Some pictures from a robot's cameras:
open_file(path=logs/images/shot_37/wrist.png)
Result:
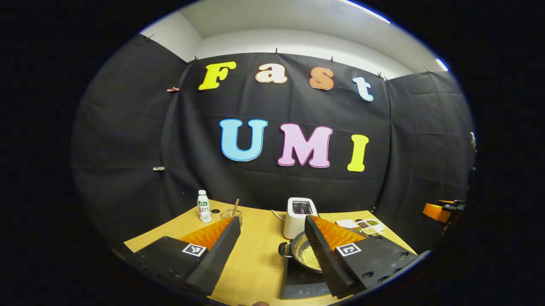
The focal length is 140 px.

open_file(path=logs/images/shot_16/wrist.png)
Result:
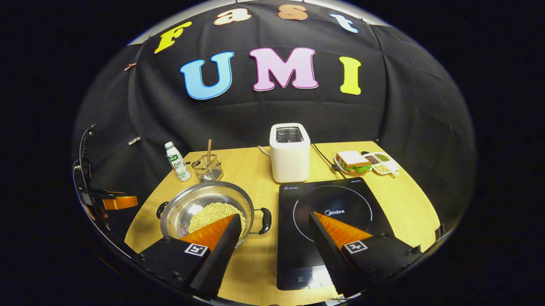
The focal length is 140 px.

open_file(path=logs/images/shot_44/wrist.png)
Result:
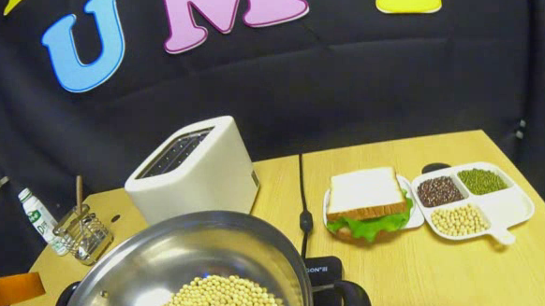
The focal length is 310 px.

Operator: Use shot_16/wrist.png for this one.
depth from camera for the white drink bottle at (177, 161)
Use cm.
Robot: Approximately 48.5 cm.
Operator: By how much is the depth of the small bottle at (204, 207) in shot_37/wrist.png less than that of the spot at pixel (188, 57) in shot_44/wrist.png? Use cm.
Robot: 14.3 cm.
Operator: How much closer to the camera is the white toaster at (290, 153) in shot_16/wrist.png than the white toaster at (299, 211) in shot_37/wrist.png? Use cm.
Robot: 15.5 cm.
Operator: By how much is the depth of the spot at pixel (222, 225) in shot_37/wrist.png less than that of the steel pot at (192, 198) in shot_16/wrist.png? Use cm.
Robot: 24.6 cm.
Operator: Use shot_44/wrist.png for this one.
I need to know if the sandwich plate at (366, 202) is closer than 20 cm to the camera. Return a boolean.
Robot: False
